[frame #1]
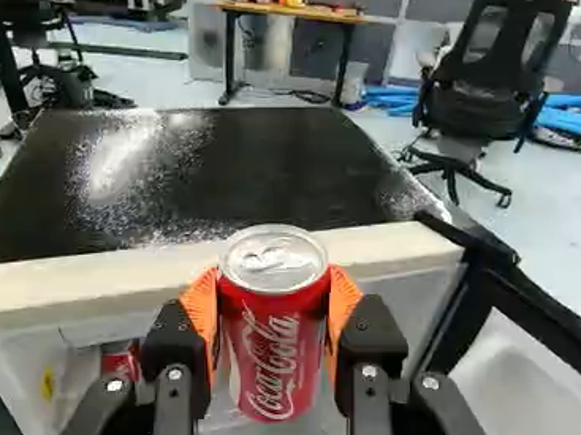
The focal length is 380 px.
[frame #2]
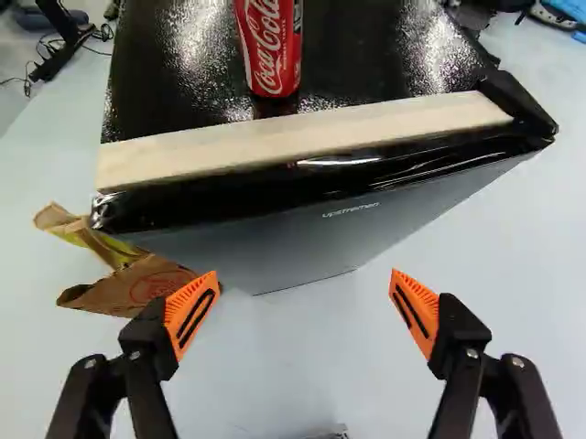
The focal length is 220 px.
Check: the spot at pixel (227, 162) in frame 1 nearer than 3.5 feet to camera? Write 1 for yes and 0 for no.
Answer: 1
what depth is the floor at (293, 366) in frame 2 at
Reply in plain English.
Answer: Relative to the camera, the floor at (293, 366) in frame 2 sits at a depth of 2.7 feet.
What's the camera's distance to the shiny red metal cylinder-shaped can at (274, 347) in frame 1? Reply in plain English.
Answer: The depth of the shiny red metal cylinder-shaped can at (274, 347) in frame 1 is 0.6 feet.
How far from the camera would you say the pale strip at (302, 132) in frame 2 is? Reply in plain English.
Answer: The camera is separated from the pale strip at (302, 132) in frame 2 by 0.7 feet.
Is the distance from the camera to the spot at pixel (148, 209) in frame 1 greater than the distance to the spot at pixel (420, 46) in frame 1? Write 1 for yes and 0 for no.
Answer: 0
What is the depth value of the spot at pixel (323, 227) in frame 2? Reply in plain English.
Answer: Relative to the camera, the spot at pixel (323, 227) in frame 2 sits at a depth of 1.0 feet.
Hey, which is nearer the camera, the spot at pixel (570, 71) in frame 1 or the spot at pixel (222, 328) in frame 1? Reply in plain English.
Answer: Depth-wise, of the spot at pixel (570, 71) in frame 1 and the spot at pixel (222, 328) in frame 1, the nearer is the spot at pixel (222, 328) in frame 1.
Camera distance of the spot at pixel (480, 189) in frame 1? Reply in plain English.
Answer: The spot at pixel (480, 189) in frame 1 is at a depth of 7.3 feet.
